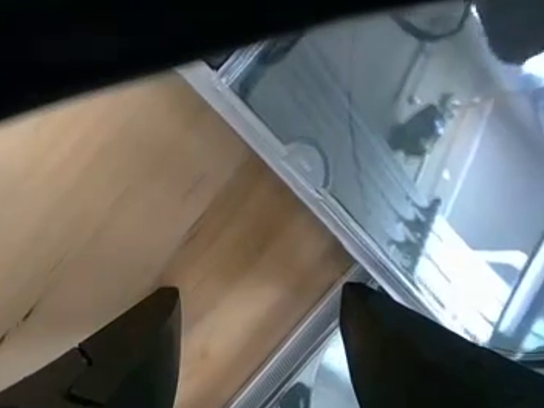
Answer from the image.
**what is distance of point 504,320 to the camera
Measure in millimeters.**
roughly 134 millimeters

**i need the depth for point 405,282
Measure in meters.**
roughly 0.121 meters

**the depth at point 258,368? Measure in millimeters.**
roughly 113 millimeters

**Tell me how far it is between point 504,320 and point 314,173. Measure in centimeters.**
roughly 6.8 centimeters

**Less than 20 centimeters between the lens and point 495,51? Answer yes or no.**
yes

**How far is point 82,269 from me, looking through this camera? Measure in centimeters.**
roughly 9.6 centimeters

